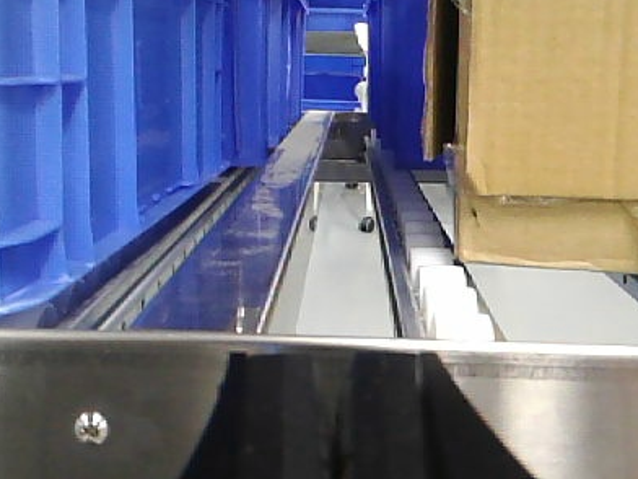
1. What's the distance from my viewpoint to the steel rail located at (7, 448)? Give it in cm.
22.8 centimeters
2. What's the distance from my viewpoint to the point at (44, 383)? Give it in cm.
22.0 centimeters
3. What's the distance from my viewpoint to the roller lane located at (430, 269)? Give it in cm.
38.7 centimeters
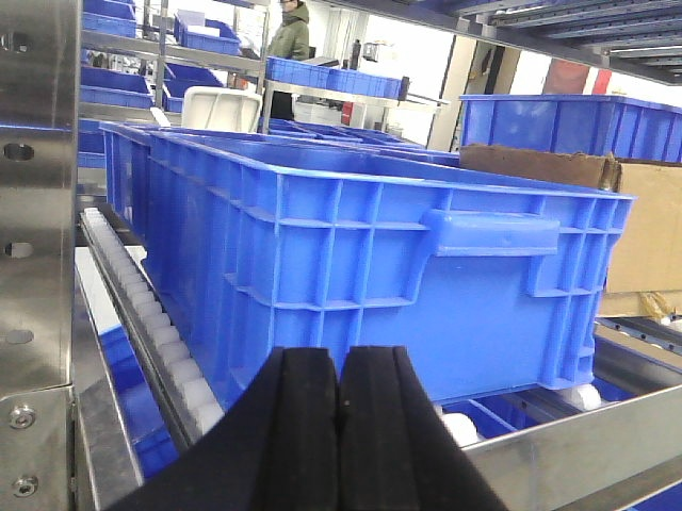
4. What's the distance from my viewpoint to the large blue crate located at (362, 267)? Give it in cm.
31.0 centimeters
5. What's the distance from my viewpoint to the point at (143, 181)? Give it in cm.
64.1 centimeters
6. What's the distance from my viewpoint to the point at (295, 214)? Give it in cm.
29.1 centimeters
